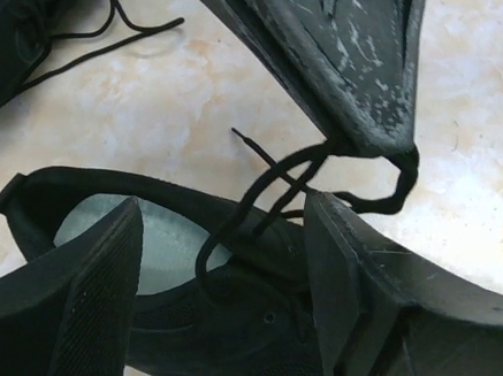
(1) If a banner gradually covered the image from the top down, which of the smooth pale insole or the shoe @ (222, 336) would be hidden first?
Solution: The smooth pale insole.
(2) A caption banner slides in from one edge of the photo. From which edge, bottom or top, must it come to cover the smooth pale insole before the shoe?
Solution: Top.
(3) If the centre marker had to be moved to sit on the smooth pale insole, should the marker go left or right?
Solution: Left.
